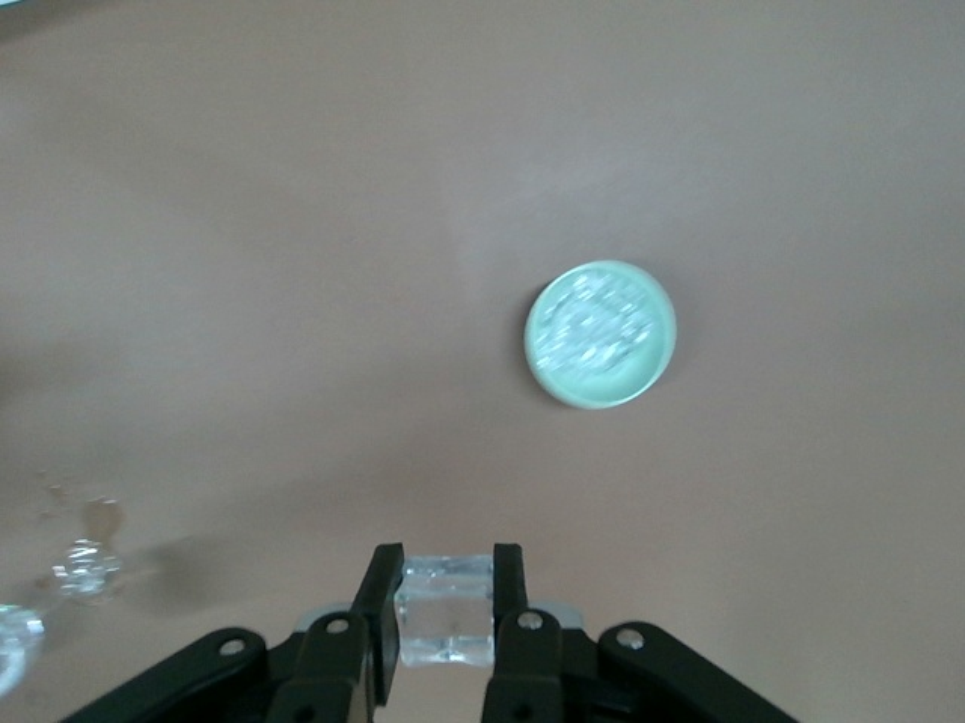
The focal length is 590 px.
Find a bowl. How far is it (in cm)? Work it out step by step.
Location: (602, 336)
Opposite edges: (523, 335), (676, 335)
Size in pixels = 676 − 523 = 153 px
Physical size ≈ 14.2 cm
Distance from the camera = focal length × physical size / size in pixels = 590 × 14.2 / 153 = 54.8 cm
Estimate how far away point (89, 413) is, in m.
0.61
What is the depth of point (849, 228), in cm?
57.7
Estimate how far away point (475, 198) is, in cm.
57.5
